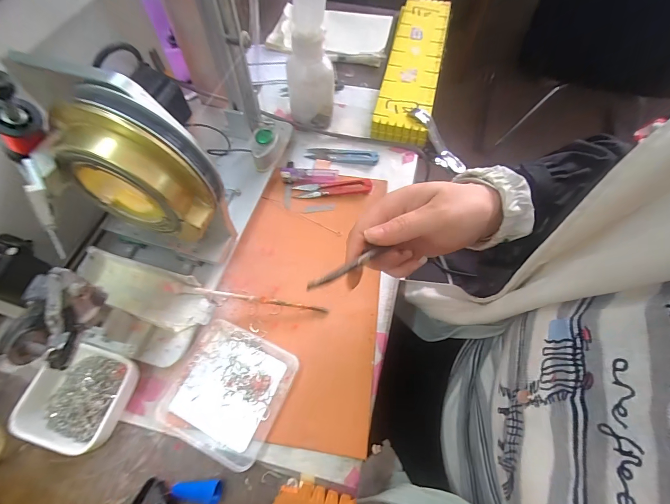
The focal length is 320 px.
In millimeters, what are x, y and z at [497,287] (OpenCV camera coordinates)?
(149, 33, 294)

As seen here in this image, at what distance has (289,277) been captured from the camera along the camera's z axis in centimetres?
36.0

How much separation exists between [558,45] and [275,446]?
135.0 centimetres

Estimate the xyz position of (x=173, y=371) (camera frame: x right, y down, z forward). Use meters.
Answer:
(-0.161, 0.118, 0.306)

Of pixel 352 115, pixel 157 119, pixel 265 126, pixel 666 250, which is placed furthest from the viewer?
pixel 352 115

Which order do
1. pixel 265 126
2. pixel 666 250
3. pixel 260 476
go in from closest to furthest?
1. pixel 666 250
2. pixel 260 476
3. pixel 265 126

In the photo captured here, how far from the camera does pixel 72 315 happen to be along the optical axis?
21.1 cm

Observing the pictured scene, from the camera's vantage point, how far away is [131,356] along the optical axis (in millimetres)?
291

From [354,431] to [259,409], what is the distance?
0.299 ft

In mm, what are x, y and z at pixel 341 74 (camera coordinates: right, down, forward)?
(10, -295, 531)

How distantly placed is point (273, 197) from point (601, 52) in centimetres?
123.7

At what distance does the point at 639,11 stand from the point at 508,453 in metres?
1.29

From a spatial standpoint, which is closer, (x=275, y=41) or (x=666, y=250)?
(x=666, y=250)

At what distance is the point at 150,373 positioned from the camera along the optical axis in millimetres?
307

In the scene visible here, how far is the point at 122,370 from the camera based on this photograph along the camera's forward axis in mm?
296

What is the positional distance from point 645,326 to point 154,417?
0.38 m

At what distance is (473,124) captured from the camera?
5.894 ft

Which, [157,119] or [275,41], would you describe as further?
[275,41]

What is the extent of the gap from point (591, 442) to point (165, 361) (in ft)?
1.08

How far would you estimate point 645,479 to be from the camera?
6.24 inches

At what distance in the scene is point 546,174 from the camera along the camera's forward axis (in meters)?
0.29

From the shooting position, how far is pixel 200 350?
31.7 centimetres
